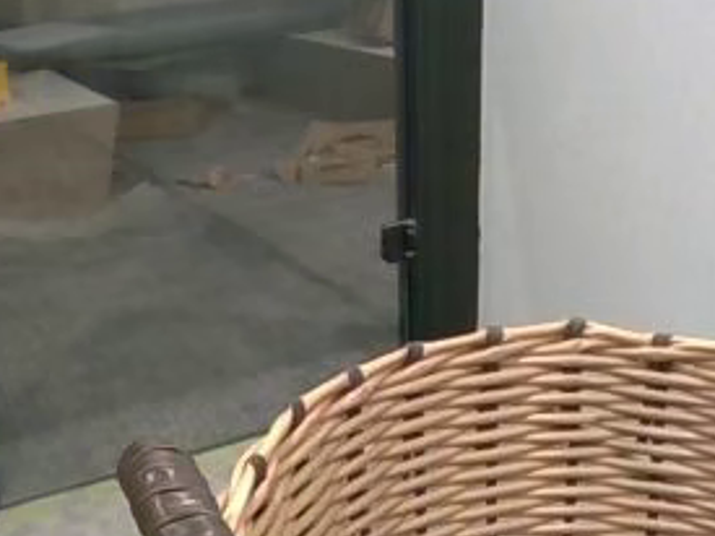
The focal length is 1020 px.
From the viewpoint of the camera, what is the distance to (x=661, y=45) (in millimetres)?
1622

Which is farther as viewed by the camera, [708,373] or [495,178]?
[495,178]

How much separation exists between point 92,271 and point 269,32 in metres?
0.521

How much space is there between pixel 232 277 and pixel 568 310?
2.040ft

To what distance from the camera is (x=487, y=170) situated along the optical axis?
80.57 inches

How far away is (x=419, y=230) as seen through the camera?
81.33 inches

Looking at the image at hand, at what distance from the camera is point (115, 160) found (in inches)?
68.96

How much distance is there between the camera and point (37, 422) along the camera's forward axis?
1.804 meters

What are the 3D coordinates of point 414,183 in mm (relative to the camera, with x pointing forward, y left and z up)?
(2038, -106, 160)

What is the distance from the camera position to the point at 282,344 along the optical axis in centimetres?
204.0

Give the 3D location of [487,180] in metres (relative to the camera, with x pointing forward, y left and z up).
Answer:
(2.054, -0.247, 0.164)

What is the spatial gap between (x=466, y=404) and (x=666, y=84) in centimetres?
139.6

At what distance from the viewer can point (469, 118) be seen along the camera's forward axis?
6.642 feet

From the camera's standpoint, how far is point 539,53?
1.860 metres

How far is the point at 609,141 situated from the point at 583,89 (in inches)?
4.00

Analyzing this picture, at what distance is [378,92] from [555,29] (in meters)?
0.344

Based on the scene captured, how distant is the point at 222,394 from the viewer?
2000 mm

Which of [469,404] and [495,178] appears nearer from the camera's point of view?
[469,404]

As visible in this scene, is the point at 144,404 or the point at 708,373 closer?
the point at 708,373

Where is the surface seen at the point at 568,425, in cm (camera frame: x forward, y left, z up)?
(35.1, -7.0, -5.4)

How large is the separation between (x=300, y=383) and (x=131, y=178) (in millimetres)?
573
